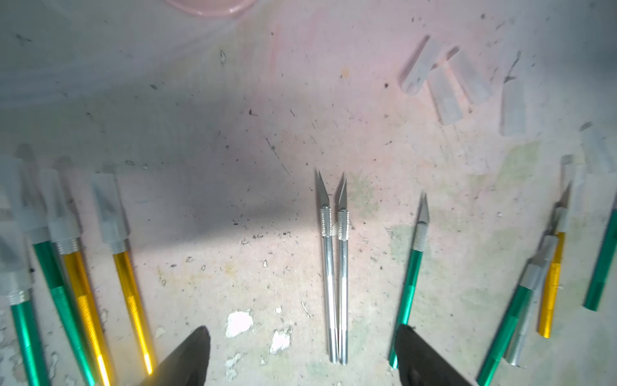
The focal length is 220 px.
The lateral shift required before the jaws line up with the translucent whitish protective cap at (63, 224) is 14.8 cm to the left.
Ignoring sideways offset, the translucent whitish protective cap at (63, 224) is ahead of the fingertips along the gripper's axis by 5.3 cm.
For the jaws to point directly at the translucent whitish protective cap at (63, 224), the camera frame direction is up.
